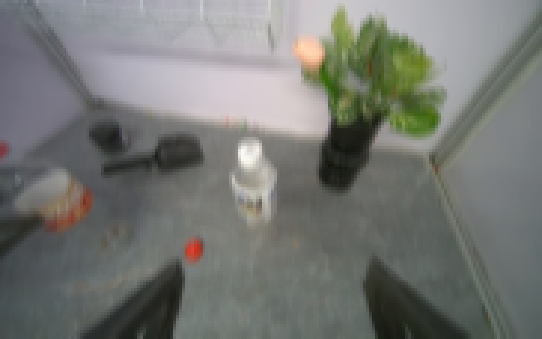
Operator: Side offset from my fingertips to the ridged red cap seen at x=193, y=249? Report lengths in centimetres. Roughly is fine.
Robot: Something like 15 cm left.
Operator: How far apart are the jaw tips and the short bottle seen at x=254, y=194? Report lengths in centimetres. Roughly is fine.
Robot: Around 15 cm to the short bottle seen at x=254, y=194.
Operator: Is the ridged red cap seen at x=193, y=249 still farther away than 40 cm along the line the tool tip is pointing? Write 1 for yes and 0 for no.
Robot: 0
